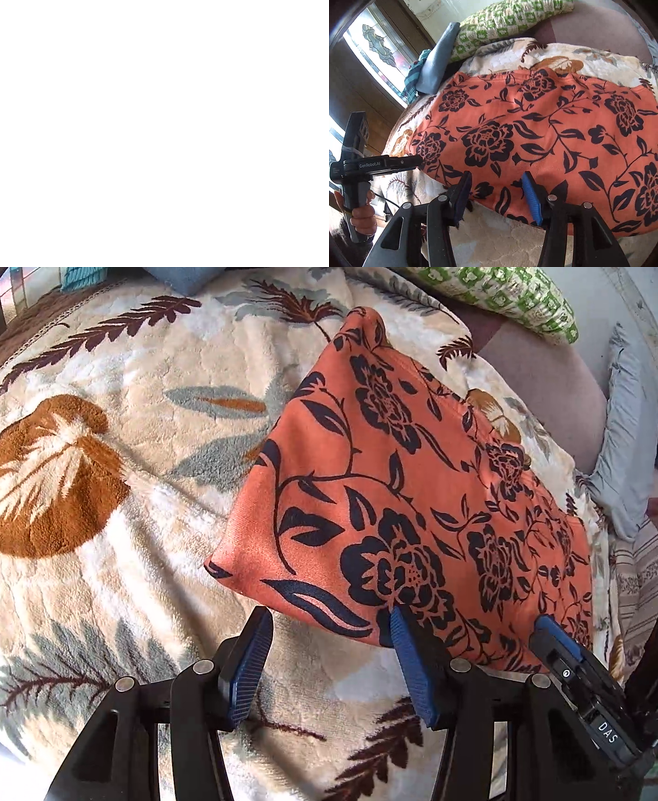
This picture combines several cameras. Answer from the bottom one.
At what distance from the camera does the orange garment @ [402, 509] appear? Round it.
0.19 meters
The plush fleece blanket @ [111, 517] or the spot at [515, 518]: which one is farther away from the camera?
the spot at [515, 518]
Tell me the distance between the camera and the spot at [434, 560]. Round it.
0.19 meters
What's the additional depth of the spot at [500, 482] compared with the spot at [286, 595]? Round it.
0.14 meters
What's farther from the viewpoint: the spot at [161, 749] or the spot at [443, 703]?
the spot at [161, 749]
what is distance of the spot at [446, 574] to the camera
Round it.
0.19 meters
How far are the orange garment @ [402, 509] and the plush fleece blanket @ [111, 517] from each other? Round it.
0.18 meters
